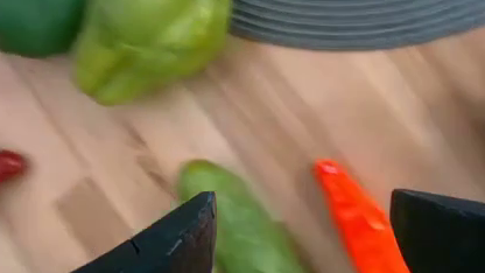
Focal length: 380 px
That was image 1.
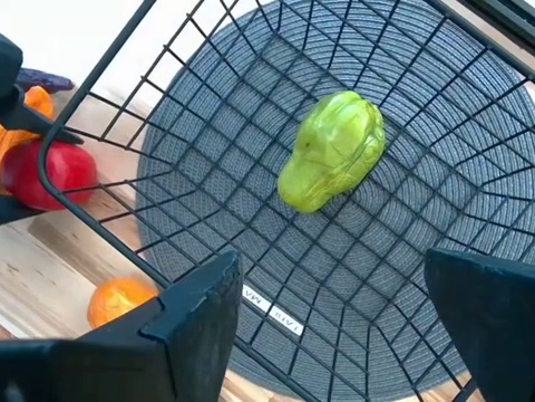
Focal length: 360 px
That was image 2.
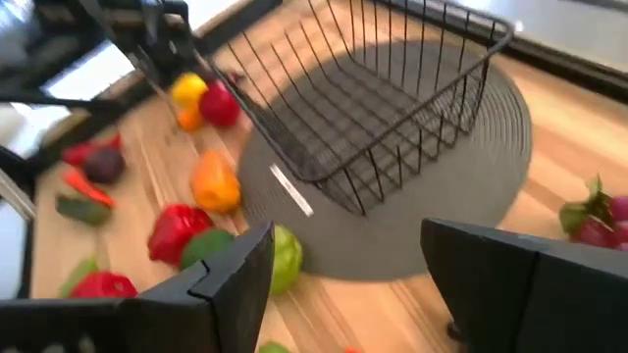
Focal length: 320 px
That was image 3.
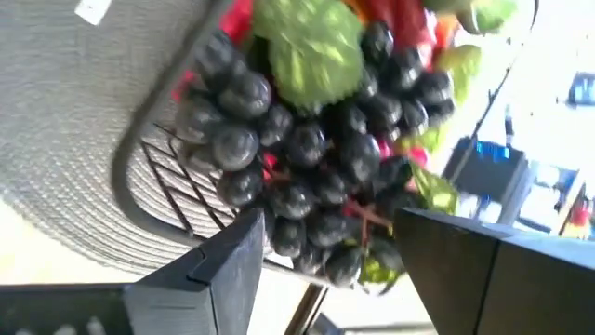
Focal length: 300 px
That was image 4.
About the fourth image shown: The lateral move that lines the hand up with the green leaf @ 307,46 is 0.01 meters left.
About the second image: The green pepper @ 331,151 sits 0.17 meters from the gripper's fingertips.
